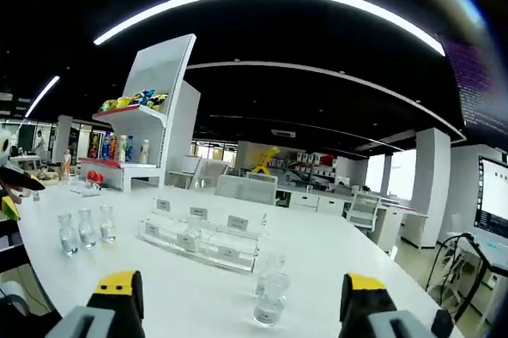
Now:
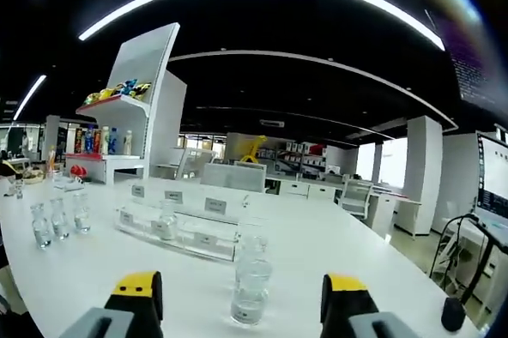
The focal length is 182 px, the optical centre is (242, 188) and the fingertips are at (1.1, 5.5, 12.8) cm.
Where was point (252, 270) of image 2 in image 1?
[275, 281]
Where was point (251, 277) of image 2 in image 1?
[274, 286]
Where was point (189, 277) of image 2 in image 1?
[213, 284]
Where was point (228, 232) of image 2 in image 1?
[249, 247]
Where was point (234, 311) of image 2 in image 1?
[257, 314]
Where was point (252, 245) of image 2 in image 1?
[274, 261]
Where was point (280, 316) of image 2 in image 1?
[294, 319]
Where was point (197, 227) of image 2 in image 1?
[221, 241]
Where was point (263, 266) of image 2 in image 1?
[284, 278]
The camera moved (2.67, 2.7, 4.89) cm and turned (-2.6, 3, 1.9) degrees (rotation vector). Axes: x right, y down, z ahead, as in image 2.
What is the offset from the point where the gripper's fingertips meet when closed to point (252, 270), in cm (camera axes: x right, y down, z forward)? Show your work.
Match in image 1: (275, 281)
Lens distortion: too large to triangulate
Estimated depth ≈ 18.8 cm
Right of the camera ≈ 1.1 cm
Down from the camera ≈ 9.2 cm
Offset = (right, down, depth) - fingertips = (1.1, 9.2, 18.8) - (1.1, 5.5, 12.8) = (0.0, 3.7, 6.0) cm
Is that point where the fingertips would close? no
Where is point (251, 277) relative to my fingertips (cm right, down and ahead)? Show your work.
Match in image 1: (274, 286)
Lens distortion: too large to triangulate
Estimated depth ≈ 18.2 cm
Right of the camera ≈ 1.0 cm
Down from the camera ≈ 9.7 cm
Offset = (right, down, depth) - fingertips = (1.0, 9.7, 18.2) - (1.1, 5.5, 12.8) = (-0.1, 4.2, 5.4) cm
Is that point where the fingertips would close? no
